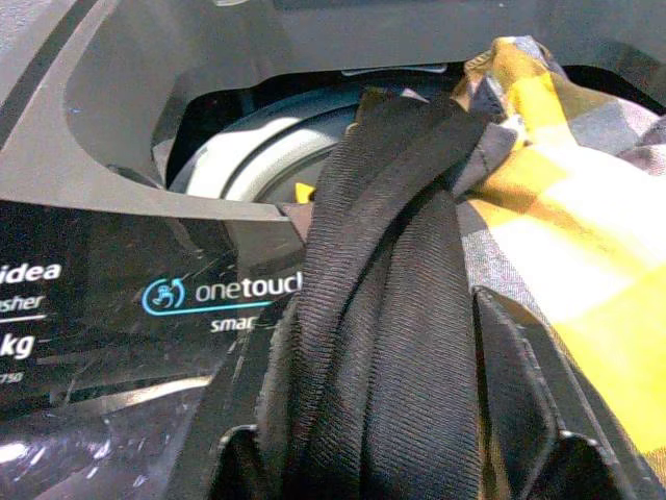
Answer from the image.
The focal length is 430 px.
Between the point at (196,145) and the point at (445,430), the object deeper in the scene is the point at (196,145).
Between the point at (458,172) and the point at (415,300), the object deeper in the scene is the point at (458,172).
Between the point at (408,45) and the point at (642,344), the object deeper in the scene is the point at (408,45).
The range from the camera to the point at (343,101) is 42.8 cm.
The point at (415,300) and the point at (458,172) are 4.6 cm apart.
